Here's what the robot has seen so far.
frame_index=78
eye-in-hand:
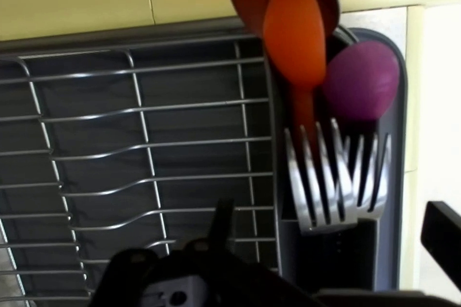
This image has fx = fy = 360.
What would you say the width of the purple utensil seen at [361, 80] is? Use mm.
32

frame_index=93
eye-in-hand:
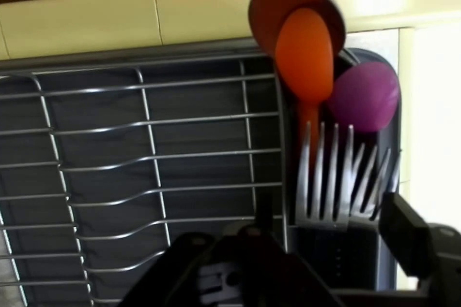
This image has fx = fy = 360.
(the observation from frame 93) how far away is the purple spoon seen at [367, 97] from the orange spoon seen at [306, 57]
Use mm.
34

